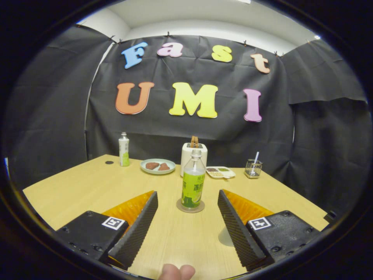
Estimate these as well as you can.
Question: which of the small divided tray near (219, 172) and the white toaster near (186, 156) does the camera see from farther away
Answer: the small divided tray

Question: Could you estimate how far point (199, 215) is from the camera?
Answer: about 28.6 centimetres

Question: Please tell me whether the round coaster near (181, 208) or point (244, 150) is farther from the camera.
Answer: point (244, 150)

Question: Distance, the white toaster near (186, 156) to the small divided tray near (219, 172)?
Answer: about 23.3 centimetres

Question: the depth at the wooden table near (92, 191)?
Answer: about 31.3 centimetres

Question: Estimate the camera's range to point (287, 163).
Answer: about 81.8 centimetres

